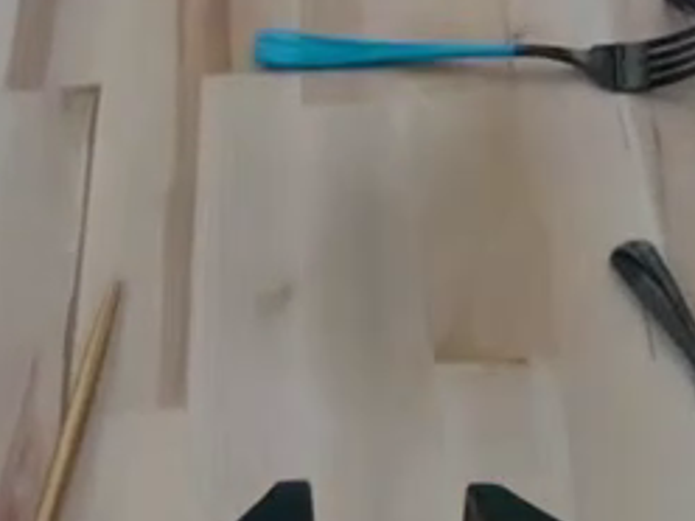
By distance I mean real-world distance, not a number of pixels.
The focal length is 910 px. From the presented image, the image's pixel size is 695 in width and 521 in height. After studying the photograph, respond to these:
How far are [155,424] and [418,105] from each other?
17.1 cm

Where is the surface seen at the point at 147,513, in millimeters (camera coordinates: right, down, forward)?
(-68, 86, 298)

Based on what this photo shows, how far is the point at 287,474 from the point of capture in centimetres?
30.4

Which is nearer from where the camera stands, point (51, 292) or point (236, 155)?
point (51, 292)

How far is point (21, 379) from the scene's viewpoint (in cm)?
32.7

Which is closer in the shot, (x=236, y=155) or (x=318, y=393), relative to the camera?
(x=318, y=393)

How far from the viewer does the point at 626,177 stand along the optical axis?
1.194 ft

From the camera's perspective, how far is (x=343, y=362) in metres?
0.326

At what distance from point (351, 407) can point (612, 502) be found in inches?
3.64

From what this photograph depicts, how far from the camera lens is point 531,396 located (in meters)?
0.317

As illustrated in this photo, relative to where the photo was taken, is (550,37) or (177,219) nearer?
(177,219)

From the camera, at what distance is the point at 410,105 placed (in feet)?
1.271

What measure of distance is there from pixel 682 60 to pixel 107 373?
26.4 centimetres

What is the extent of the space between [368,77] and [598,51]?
9.6 centimetres

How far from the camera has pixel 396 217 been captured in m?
0.359

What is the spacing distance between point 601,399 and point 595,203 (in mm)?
82

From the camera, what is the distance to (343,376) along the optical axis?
32.3 centimetres

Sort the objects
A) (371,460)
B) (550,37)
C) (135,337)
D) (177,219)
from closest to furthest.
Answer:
1. (371,460)
2. (135,337)
3. (177,219)
4. (550,37)

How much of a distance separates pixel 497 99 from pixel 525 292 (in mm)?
92

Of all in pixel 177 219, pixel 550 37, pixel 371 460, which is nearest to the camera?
pixel 371 460

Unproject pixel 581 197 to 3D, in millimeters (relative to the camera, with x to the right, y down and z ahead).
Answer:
(90, -24, 360)

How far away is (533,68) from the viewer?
1.298ft

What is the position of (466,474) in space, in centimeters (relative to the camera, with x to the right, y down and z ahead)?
(4.0, 7.2, 30.2)
